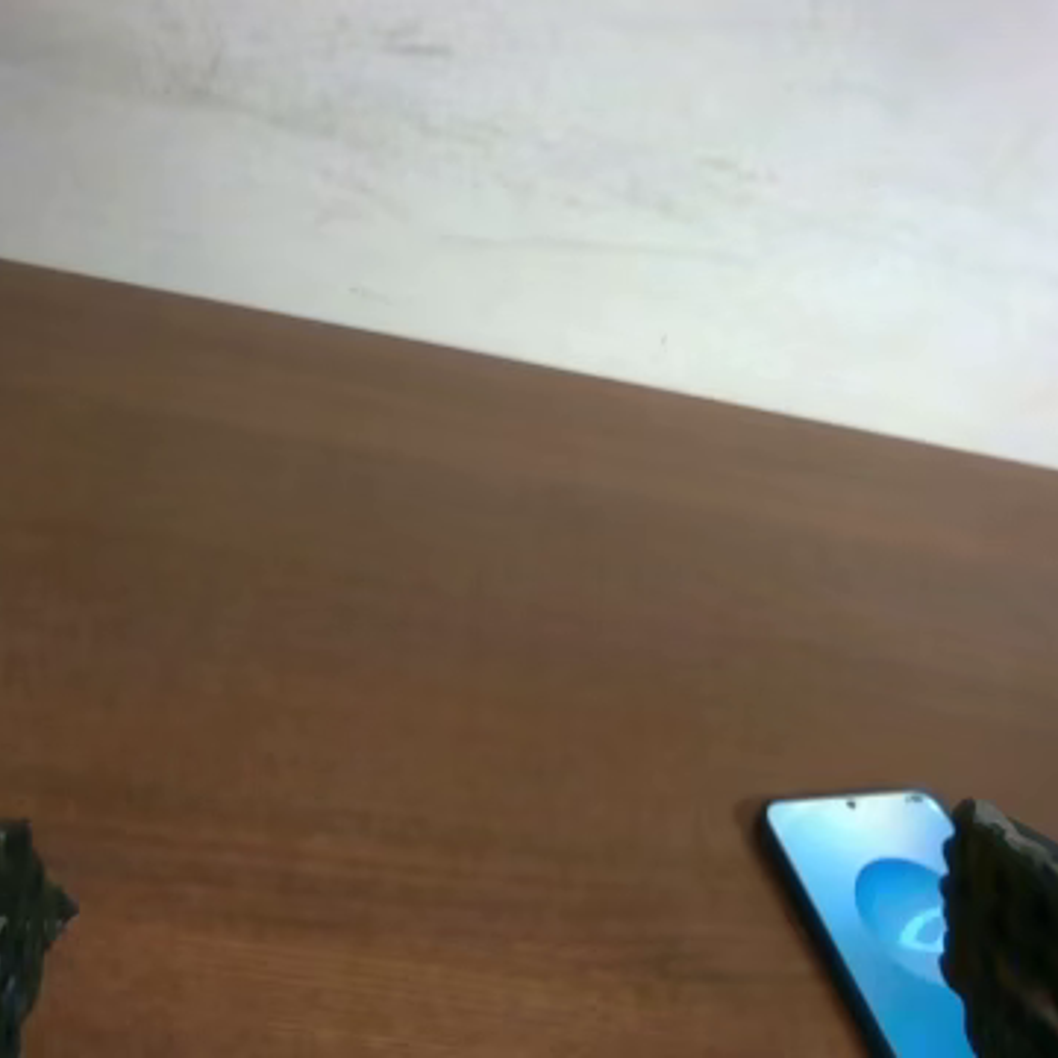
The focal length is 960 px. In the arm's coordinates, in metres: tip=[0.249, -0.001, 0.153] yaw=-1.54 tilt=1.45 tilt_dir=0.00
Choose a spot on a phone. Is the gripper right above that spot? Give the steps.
Phone: at (850, 841)
Spot straight below the gripper: below the picture
Error right in the picture: about 0.156 m
Error up in the picture: about 0.153 m
Picture right, in the arm's axes = (cos(yaw), sin(yaw)) = (cos(-1.54), sin(-1.54)) = (0.031, -1.000)
Picture up, in the arm's axes = (-sin(yaw), cos(yaw)) = (1.000, 0.031)
Move = error right * picture right + error up * picture up = 0.156 * (0.031, -1.000) + 0.153 * (1.000, 0.031) = (0.158, -0.151) m
New position = tip + move = (0.249, -0.001) + (0.158, -0.151) = (0.407, -0.152) m
Distance to move = sqrt(0.158^2 + (-0.151)^2) = 0.219 m
Lined up (within 0.02 m)? 0.219 >= 0.02, so no
